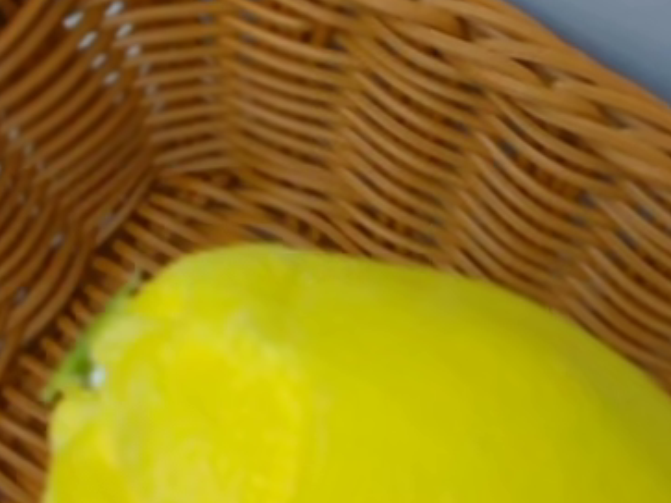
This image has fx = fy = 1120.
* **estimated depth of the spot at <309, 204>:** 27.5 centimetres
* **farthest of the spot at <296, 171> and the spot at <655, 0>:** the spot at <296, 171>
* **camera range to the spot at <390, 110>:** 25.2 centimetres
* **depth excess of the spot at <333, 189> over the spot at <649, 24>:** 4.4 centimetres
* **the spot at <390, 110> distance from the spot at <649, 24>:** 6.0 centimetres
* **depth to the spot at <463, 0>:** 23.5 centimetres
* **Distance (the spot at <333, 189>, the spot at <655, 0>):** 8.9 centimetres
